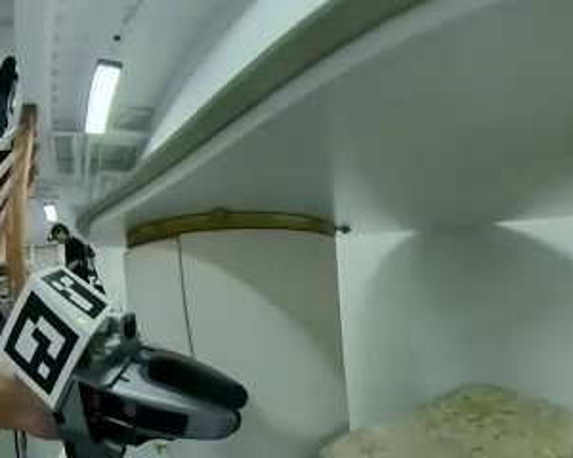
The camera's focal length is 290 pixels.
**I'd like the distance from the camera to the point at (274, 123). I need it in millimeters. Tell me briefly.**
176 mm or so.

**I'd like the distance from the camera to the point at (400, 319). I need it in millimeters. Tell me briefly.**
631 mm or so.

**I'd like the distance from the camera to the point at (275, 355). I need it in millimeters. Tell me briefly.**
424 mm or so.

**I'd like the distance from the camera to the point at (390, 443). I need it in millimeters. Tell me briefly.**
269 mm or so.

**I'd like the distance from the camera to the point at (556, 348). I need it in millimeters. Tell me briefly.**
323 mm or so.

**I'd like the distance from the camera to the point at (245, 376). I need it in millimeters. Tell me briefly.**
407 mm or so.

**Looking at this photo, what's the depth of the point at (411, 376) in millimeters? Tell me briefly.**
588 mm or so.

